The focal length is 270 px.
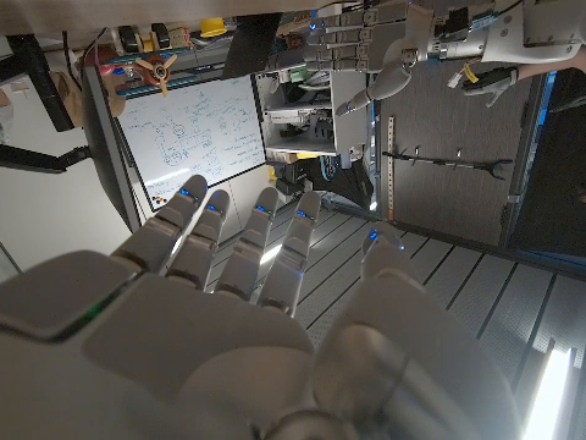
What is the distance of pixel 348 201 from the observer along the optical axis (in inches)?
115.59

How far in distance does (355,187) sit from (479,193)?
93.5cm

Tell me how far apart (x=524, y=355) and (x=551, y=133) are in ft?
3.917

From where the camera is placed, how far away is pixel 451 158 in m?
2.106

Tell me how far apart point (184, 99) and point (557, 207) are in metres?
2.621

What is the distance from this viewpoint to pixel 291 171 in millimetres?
2751

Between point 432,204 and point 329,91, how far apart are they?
1238 mm

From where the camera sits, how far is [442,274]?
204.9cm

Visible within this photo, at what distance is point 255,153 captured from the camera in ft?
8.434

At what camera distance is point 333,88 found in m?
1.967

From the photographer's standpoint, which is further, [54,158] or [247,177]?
[247,177]

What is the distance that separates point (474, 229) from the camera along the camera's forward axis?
217.4 cm

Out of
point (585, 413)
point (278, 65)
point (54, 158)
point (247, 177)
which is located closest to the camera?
point (54, 158)

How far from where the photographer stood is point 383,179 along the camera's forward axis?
2.553 meters

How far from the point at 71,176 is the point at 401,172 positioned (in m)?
2.600

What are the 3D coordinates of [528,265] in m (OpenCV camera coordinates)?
(1.655, 0.301, 1.998)

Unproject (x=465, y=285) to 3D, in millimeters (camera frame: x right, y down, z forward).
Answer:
(1187, 418, 1925)

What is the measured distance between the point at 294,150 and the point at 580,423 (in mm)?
2190

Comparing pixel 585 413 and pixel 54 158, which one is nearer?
pixel 54 158

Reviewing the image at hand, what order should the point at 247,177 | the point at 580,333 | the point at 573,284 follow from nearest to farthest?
the point at 580,333 → the point at 573,284 → the point at 247,177

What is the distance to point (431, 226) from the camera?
2410mm

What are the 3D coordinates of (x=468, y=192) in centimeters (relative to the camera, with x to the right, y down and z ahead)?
(130.5, -18.8, 210.4)

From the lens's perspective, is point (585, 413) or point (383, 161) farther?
point (383, 161)
